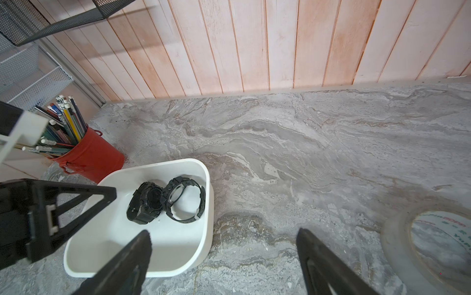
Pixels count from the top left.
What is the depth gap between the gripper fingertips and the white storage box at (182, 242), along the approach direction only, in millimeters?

About 125 mm.

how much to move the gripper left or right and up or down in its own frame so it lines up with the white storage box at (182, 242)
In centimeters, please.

Left: 8 cm, then down: 18 cm.

